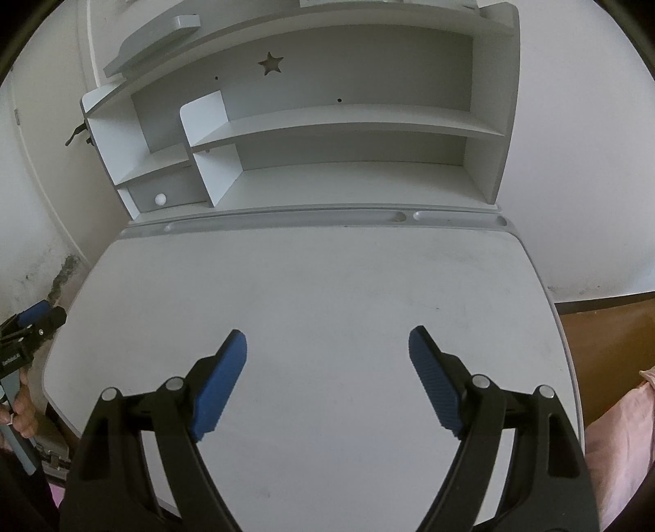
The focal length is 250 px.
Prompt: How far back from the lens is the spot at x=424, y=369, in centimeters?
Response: around 9.3cm

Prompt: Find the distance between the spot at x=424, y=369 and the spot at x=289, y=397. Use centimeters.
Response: around 13.8cm

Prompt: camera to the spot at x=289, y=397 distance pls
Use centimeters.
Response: around 18.9cm

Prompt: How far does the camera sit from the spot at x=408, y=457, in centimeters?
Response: around 14.4cm

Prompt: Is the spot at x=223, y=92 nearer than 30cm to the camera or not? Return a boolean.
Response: false

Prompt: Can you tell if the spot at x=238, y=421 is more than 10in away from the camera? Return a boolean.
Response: false

